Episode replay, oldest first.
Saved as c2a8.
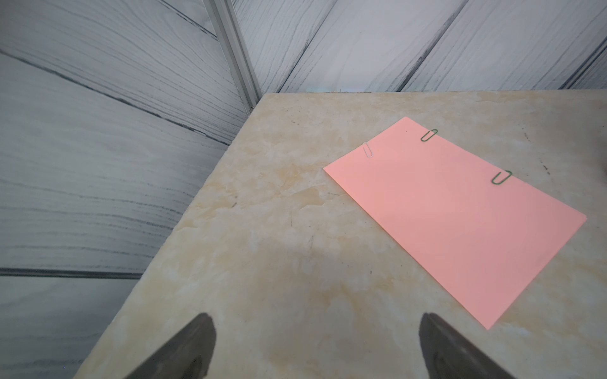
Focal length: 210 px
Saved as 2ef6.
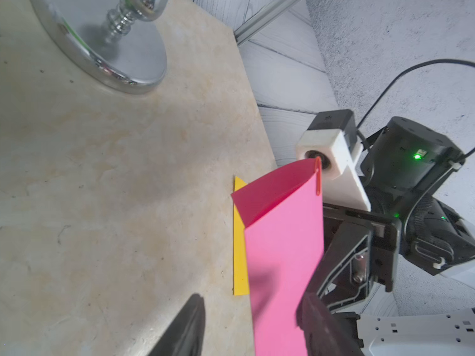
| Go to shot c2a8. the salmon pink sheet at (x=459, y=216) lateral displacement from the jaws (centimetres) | right by 14.3 |
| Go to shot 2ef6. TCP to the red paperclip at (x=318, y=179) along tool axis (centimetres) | 4.1 |
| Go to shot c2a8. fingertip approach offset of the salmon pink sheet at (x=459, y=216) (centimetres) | 11.4 |
